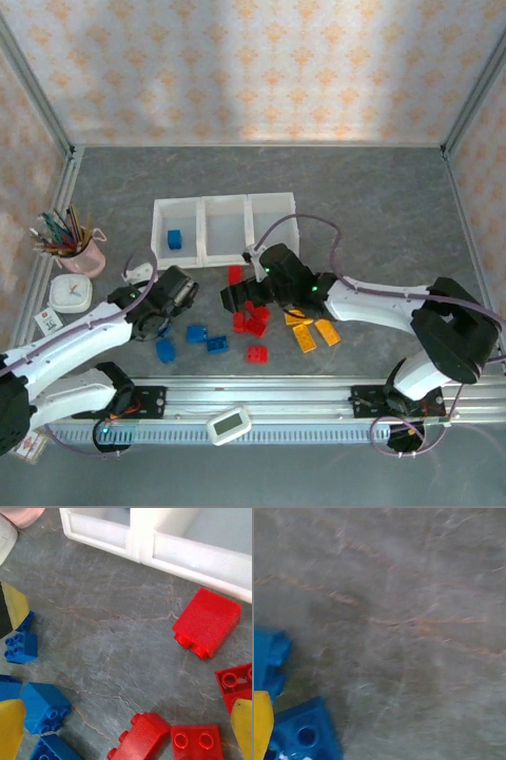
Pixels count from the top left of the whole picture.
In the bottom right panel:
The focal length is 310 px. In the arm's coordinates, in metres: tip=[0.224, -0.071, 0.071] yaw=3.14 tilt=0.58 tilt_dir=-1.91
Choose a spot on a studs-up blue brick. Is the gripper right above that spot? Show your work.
Studs-up blue brick: at (307, 741)
Going straight down, the gripper lands at: (365, 673)
Error right in the picture ~ -0.026 m
Error up in the picture ~ -0.023 m
Picture right, in the arm's axes = (cos(yaw), sin(yaw)) = (cos(3.14), sin(3.14)) = (-1.000, 0.002)
Picture up, in the arm's axes = (-sin(yaw), cos(yaw)) = (-0.002, -1.000)
Move = error right * picture right + error up * picture up = -0.026 * (-1.000, 0.002) + (-0.023) * (-0.002, -1.000) = (0.026, 0.023) m
New position = tip + move = (0.224, -0.071) + (0.026, 0.023) = (0.250, -0.048) m
Length of the move = sqrt(0.026**2 + 0.023**2) = 0.035 m
Lined up (within 0.02 m)? 0.035 >= 0.02, so no
